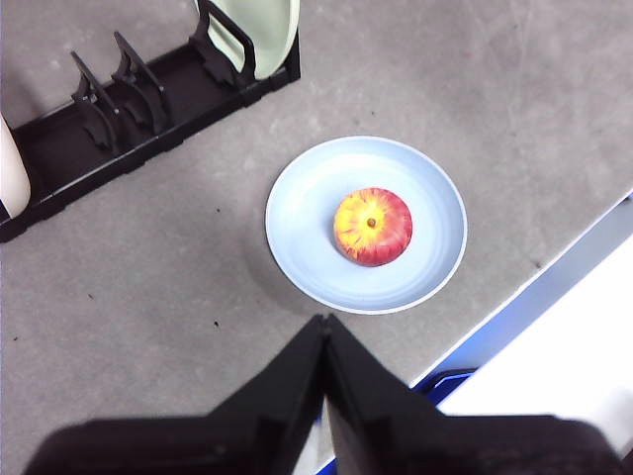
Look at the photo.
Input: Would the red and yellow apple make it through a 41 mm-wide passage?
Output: no
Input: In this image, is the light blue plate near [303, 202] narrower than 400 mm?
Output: yes
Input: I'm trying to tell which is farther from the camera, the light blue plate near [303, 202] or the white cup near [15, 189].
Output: the light blue plate
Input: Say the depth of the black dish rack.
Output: 480 mm
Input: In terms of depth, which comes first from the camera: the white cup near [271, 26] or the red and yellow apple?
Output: the red and yellow apple
